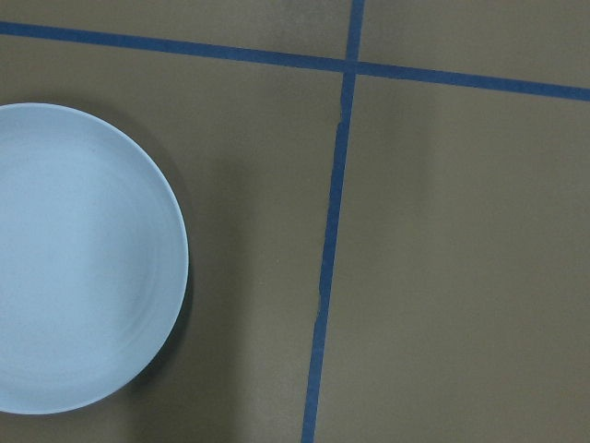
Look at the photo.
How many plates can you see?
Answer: One
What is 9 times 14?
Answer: 126
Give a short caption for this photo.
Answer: Plate on a surface with blue lines
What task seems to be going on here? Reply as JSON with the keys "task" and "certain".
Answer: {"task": "unclear, possibly handling a plate", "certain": false}
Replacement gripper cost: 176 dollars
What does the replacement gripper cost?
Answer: 176 dollars
What's the camera depth reading for the blue plate located at (75,259)? No need to be exact.
Answer: 34 centimetres
What's the straight distance from the spot at (255,58) over to the blue plate located at (75,259)? No need to be exact.
Answer: 21 centimetres
